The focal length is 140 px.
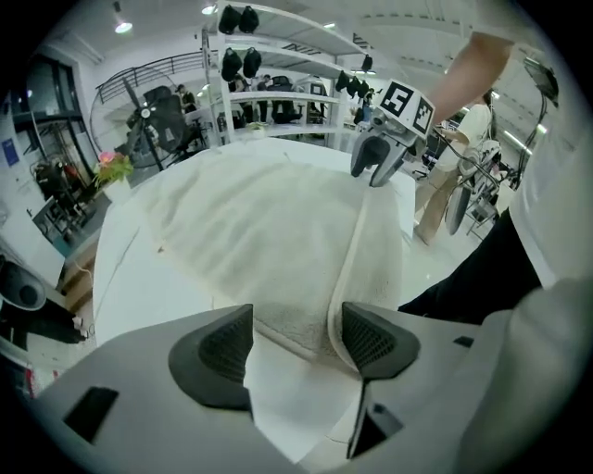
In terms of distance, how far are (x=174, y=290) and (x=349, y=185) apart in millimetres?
318

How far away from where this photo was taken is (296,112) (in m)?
2.093

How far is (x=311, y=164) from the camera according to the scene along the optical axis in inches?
13.07

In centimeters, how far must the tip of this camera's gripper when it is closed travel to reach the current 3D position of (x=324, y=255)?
5.8

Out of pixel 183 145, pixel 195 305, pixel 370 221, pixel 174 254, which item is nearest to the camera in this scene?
pixel 195 305

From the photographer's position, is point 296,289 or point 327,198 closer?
point 296,289

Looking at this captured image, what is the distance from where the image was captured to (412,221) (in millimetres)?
199

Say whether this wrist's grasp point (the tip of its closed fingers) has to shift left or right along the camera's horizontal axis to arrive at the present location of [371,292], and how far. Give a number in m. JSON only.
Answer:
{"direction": "right", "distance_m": 0.064}

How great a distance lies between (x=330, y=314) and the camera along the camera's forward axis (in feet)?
0.363

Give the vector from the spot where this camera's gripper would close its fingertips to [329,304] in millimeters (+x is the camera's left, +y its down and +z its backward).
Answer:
(-20, 7, -6)

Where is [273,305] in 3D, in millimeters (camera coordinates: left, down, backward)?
(21, 60, -114)

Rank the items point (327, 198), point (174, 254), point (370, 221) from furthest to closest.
1. point (327, 198)
2. point (370, 221)
3. point (174, 254)

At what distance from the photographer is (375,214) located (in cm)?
20.4

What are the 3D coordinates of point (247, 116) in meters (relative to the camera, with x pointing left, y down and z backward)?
(0.874, -2.132, -1.935)

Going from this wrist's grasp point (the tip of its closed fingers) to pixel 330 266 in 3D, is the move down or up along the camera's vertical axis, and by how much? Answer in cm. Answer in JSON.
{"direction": "up", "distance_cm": 2.3}

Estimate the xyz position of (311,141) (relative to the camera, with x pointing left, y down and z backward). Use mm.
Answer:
(-269, -1823, -2349)

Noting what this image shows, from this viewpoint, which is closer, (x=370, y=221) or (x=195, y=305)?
(x=195, y=305)

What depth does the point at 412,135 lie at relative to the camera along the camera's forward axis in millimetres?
165

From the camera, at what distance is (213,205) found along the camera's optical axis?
0.696 feet

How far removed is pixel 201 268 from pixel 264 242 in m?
0.078

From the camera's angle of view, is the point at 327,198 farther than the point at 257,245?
Yes

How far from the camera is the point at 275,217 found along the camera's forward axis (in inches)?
7.51

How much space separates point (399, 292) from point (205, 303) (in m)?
0.196

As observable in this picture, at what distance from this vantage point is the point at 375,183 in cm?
24.7

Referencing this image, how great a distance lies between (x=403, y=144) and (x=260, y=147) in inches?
17.26

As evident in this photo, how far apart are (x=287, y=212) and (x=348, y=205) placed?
0.100 meters

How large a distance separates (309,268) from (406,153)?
276 millimetres
